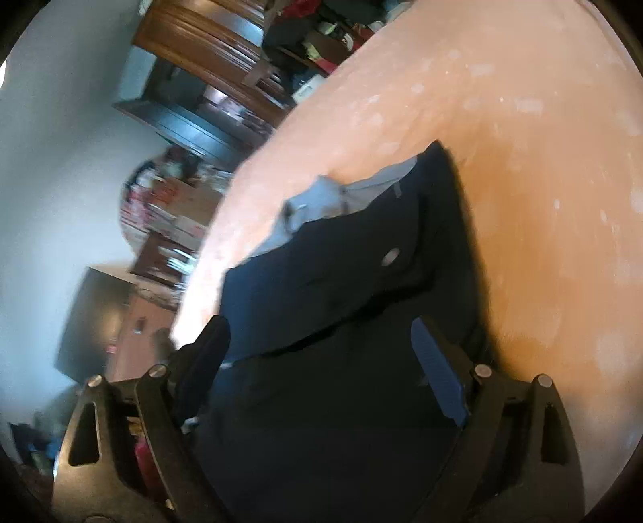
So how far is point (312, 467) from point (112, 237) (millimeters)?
2403 mm.

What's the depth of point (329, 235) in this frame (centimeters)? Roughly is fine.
31 cm.

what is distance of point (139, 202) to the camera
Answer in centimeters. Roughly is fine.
171 cm.

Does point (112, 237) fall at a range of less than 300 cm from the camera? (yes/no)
Yes.

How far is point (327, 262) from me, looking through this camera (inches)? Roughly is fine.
12 in.

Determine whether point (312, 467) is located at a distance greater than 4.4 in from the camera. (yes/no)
Yes.

